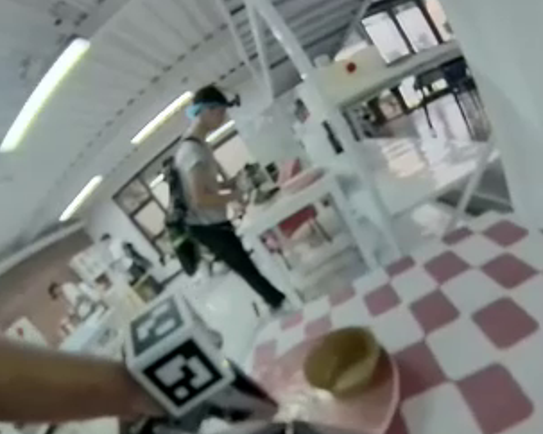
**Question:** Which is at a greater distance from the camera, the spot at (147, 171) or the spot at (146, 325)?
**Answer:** the spot at (147, 171)

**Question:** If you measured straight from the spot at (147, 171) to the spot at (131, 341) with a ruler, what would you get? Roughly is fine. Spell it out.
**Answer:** five hundred sixty-one centimetres

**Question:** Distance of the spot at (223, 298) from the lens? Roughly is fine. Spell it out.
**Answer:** three hundred nine centimetres

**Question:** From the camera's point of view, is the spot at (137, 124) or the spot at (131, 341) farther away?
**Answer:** the spot at (137, 124)

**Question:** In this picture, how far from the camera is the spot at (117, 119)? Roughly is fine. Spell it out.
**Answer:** four hundred four centimetres

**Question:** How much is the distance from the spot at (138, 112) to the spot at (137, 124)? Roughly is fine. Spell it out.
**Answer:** thirty-three centimetres

